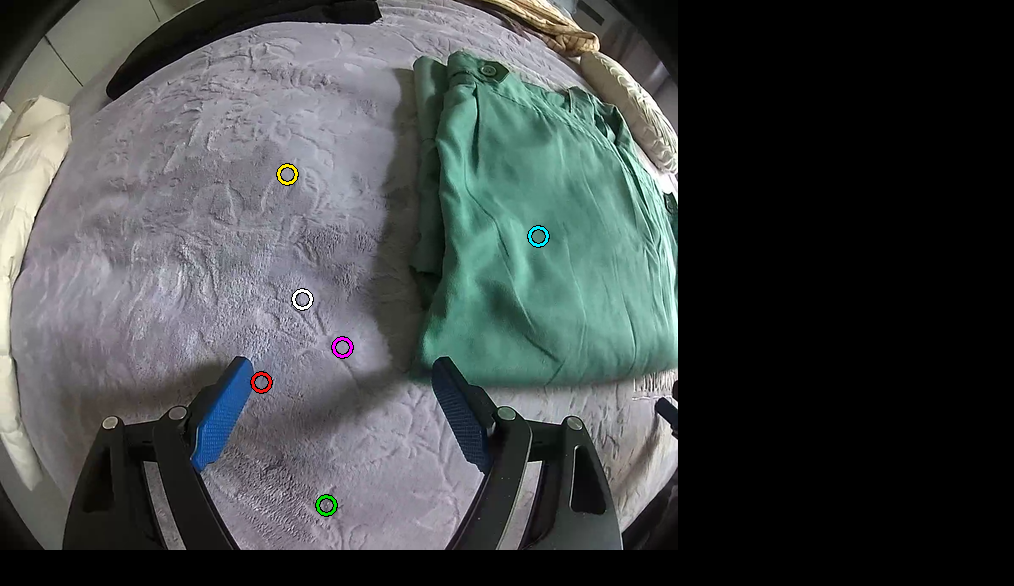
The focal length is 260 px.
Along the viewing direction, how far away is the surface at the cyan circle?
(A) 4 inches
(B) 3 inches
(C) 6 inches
C

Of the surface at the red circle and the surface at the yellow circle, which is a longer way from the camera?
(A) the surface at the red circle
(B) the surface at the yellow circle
B

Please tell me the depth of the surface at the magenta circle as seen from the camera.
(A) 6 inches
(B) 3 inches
A

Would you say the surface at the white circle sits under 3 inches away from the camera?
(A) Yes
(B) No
B

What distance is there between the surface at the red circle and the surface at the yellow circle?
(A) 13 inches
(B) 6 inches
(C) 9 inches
B

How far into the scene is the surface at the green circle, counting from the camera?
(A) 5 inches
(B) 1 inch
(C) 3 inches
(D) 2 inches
A

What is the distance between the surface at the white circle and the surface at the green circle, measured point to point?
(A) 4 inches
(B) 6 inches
B

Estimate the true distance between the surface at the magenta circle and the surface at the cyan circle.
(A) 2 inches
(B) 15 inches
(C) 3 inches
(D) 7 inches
D

